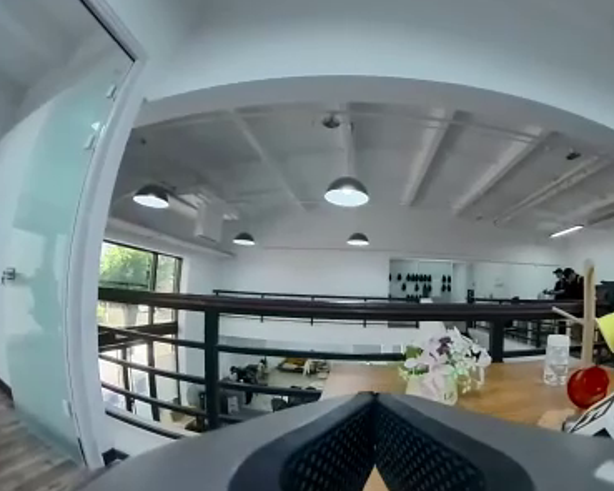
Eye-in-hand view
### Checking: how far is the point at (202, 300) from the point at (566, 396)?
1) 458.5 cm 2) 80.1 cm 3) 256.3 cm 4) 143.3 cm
4

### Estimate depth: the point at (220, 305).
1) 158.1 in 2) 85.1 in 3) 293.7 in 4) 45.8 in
4

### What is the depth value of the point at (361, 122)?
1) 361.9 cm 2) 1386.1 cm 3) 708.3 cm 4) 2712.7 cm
1

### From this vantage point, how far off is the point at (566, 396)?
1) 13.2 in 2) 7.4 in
1

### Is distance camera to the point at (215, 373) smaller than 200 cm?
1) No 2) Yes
2

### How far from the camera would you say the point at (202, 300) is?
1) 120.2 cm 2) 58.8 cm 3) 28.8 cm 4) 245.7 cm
1

